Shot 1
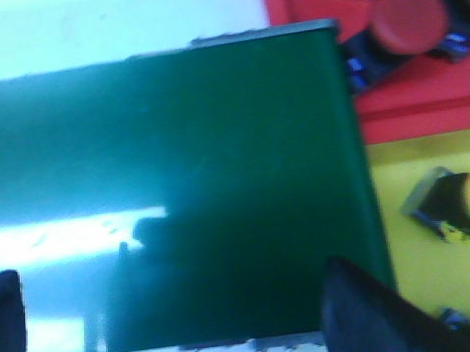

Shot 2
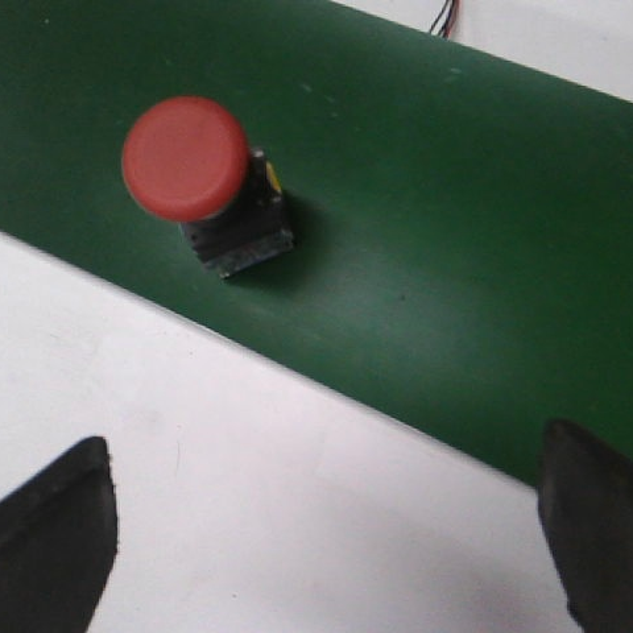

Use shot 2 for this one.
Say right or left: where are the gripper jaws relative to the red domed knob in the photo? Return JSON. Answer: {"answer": "right"}
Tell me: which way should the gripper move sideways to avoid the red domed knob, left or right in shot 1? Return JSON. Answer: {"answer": "left"}
